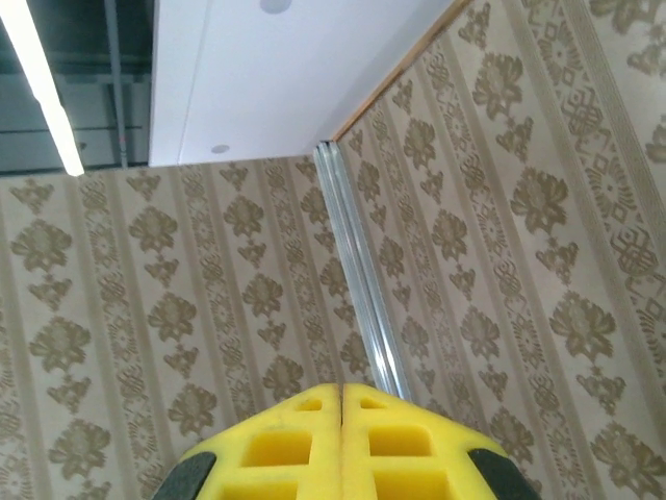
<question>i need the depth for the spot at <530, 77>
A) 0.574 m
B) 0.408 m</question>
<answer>B</answer>
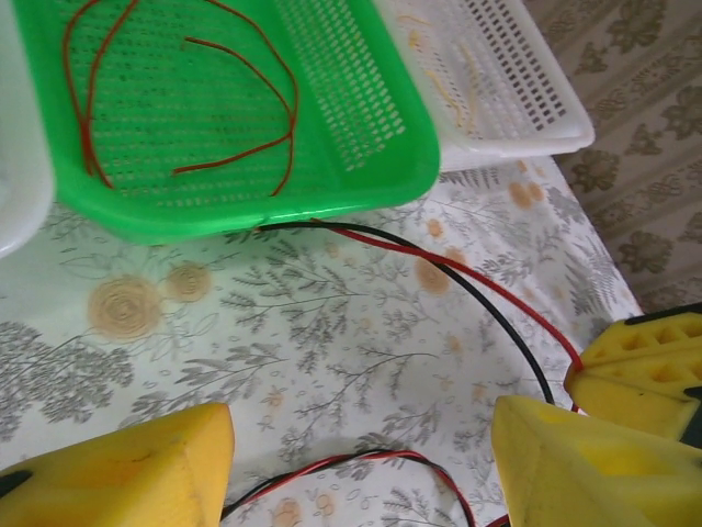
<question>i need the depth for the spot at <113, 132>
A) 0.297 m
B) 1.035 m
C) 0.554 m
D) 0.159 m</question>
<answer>A</answer>
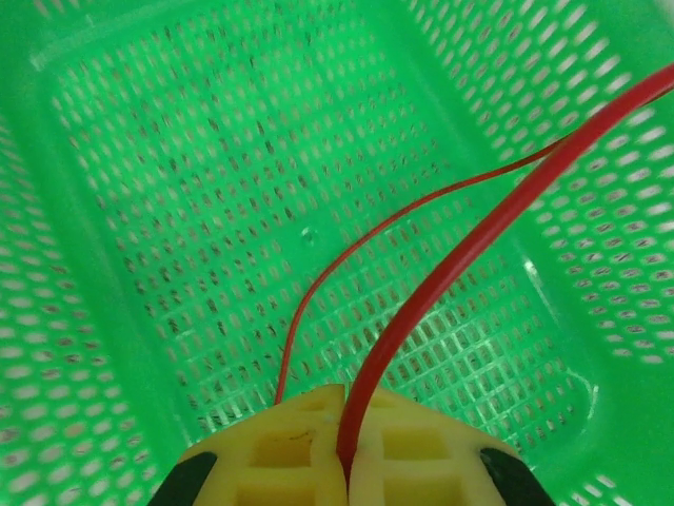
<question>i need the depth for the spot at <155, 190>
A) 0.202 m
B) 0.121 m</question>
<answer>A</answer>
